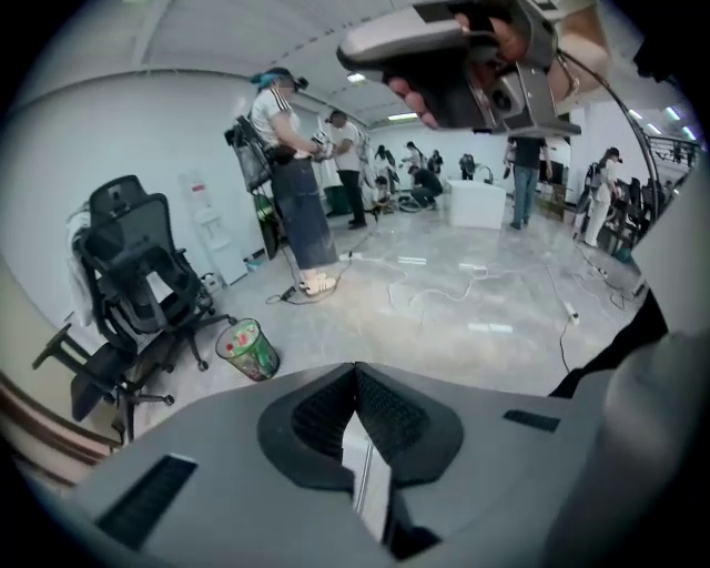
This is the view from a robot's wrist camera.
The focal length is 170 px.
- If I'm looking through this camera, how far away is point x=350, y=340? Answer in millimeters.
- About 889 mm from the camera.
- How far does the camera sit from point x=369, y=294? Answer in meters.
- About 1.165 m.
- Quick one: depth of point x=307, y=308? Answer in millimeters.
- I'd say 1152 mm.
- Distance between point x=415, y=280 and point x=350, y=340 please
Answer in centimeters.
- Roughly 66.6 cm.
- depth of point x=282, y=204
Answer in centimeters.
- 91.1 cm, roughly.
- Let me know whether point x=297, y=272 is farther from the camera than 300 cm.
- no
